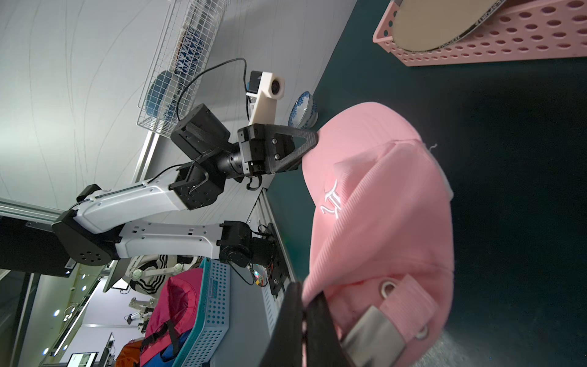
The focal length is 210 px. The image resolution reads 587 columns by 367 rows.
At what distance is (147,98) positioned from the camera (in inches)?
19.73

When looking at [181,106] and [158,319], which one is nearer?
[181,106]

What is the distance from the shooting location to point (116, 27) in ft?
1.681

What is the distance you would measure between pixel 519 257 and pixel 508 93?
171 mm

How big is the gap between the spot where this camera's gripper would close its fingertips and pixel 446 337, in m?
0.209

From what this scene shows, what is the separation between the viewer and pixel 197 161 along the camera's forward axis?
13.10 inches

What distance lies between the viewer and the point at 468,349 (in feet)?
0.626

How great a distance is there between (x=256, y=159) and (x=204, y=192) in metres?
0.133

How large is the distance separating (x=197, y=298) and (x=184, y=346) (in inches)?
5.22

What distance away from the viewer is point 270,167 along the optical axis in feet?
0.930

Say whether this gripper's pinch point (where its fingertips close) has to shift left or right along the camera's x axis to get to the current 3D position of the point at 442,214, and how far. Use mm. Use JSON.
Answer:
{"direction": "right", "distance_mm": 72}

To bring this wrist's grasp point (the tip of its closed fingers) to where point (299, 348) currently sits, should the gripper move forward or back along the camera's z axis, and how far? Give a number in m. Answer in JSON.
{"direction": "back", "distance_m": 0.032}

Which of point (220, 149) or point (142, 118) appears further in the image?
point (142, 118)

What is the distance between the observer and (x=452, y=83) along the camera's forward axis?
0.970ft

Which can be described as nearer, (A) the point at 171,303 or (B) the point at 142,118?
(B) the point at 142,118

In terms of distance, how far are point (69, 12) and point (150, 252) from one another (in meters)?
0.554

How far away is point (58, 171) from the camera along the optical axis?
0.581 meters

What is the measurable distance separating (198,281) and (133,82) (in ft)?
2.169

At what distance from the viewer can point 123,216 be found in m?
0.366

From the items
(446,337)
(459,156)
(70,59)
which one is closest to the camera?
(446,337)

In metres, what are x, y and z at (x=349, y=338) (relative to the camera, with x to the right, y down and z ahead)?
(0.020, 0.059, 0.082)

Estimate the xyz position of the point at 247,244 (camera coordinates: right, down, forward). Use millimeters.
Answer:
(-127, 149, 500)

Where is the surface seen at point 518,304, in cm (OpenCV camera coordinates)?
(18.7, 10.0, 17.5)

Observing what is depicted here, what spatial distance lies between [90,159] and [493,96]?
2.972 ft

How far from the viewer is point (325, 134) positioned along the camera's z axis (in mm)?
257

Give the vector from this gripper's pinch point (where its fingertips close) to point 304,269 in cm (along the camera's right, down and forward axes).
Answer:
(0.9, 12.5, 33.5)

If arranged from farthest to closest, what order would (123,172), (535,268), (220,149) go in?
(123,172), (220,149), (535,268)
